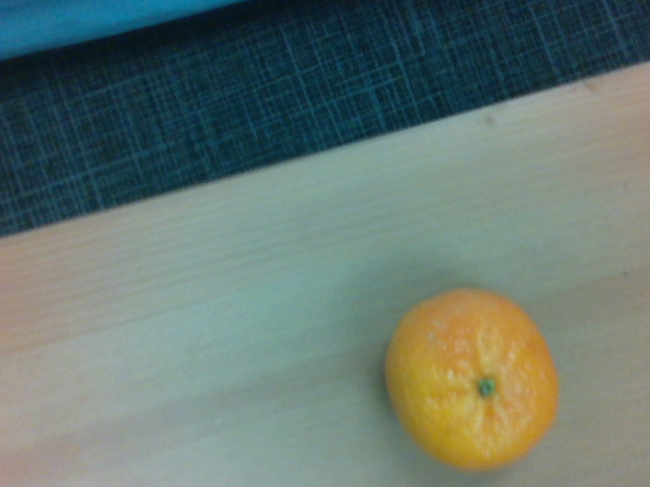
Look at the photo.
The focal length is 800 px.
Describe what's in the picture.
A single orange citrus fruit sits on a light wood surface, with dark blue-green woven-look material and a strip of brighter blue beyond its edge.
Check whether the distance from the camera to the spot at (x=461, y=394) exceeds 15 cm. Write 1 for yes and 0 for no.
1
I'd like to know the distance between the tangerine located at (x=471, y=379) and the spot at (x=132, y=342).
11.4 cm
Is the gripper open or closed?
Can't tell, no gripper fingers are visible in this photo.
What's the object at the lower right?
It's a small orange citrus fruit, like a tangerine, with a green stem spot.
